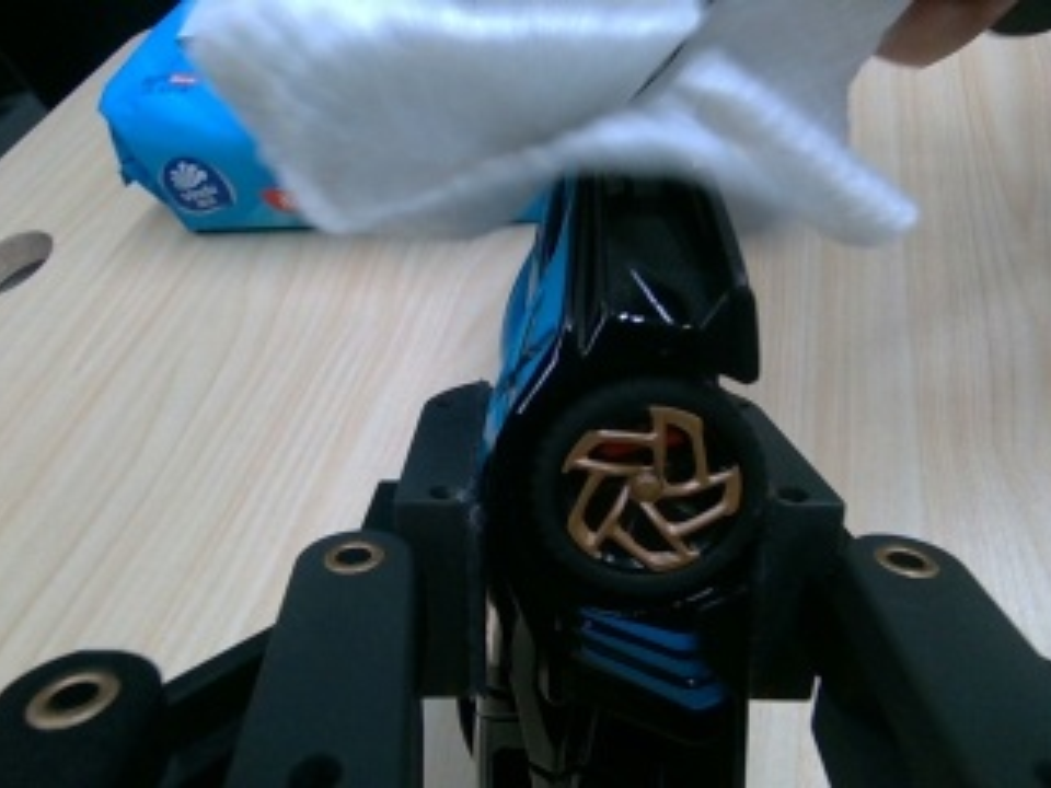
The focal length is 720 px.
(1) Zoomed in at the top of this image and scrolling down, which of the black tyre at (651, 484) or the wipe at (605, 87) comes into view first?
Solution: The wipe.
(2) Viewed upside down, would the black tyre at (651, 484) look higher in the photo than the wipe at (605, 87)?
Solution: Yes.
